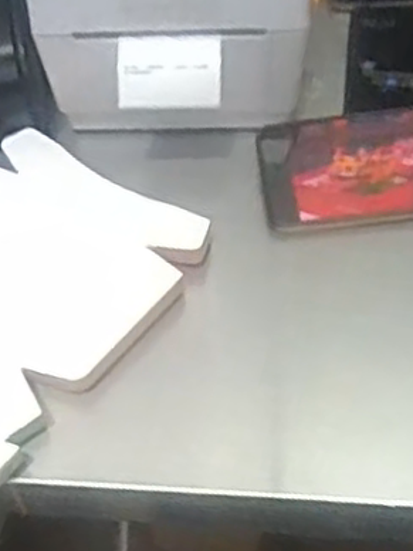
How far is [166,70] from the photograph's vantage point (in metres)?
0.554

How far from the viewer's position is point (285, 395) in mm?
490

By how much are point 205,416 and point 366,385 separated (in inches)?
3.58

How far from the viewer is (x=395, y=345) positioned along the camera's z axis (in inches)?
19.67

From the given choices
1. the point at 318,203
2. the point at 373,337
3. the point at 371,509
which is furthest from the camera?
the point at 318,203

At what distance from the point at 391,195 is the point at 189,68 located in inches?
5.74

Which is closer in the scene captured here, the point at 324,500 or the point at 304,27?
the point at 324,500

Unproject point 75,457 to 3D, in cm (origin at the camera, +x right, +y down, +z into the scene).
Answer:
(-7.1, 9.9, 47.4)

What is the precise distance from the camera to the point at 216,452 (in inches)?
18.63

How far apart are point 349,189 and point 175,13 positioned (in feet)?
0.489

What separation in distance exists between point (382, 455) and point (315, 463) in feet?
0.115

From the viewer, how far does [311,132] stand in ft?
1.908

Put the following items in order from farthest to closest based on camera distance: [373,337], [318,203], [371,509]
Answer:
1. [318,203]
2. [373,337]
3. [371,509]

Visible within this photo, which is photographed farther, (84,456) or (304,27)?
(304,27)

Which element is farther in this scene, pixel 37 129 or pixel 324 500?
pixel 37 129

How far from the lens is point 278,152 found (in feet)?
1.896

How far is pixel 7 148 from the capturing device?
59.4 cm

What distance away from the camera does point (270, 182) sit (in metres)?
0.574

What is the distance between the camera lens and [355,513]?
448mm

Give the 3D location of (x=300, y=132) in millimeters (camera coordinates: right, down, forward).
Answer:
(60, -90, 582)

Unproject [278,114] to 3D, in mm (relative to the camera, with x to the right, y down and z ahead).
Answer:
(47, -103, 589)

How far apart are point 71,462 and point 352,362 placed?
0.541 feet

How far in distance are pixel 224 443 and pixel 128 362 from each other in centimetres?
7.6
